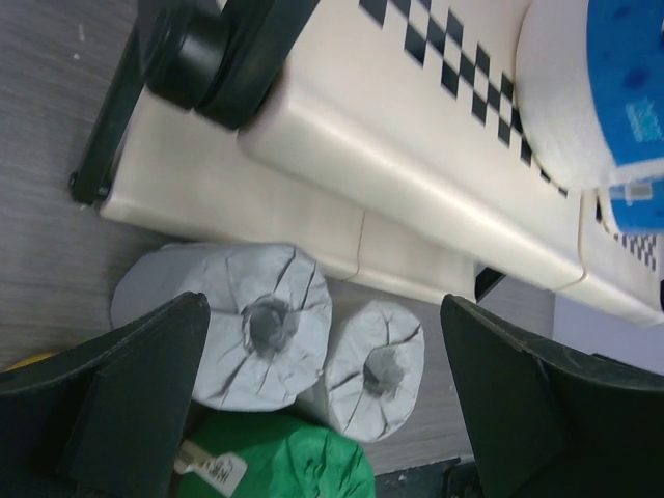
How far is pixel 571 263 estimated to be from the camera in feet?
0.77

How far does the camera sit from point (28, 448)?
0.06m

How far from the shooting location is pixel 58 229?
0.856 feet

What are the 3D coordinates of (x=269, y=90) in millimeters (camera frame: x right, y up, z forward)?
(-17, 42, 107)

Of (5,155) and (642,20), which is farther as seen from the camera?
(5,155)

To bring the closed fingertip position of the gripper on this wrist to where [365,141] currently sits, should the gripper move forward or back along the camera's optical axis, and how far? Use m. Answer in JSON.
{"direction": "back", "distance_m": 0.025}

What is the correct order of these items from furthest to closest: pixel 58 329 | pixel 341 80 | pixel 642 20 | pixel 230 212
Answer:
pixel 230 212 → pixel 58 329 → pixel 642 20 → pixel 341 80

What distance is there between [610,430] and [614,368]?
0.079ft

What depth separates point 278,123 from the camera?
0.11 metres

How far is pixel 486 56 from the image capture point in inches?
7.17

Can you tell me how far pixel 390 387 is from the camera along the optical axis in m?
0.31

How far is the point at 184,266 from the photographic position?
21.9 cm

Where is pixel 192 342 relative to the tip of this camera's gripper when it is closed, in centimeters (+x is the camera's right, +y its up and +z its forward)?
(-4.2, -1.2, -1.7)

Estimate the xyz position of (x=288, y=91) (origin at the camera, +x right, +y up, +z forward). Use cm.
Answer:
(-1.1, 4.1, 10.6)

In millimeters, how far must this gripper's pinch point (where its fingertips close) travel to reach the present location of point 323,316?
112

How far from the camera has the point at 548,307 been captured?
2.556 ft

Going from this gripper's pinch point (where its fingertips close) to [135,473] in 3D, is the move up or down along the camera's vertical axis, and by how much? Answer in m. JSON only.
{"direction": "down", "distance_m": 0.034}

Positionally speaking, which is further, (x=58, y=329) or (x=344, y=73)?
(x=58, y=329)

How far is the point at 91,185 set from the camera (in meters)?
0.25

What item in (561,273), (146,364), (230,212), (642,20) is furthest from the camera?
(230,212)

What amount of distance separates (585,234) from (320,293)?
176 millimetres

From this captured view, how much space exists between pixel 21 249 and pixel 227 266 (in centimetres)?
13.9

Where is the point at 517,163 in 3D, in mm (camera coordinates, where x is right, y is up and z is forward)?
(91, 43, 199)

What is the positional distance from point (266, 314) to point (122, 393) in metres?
0.16

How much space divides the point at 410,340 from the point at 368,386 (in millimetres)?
47

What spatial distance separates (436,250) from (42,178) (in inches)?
15.73
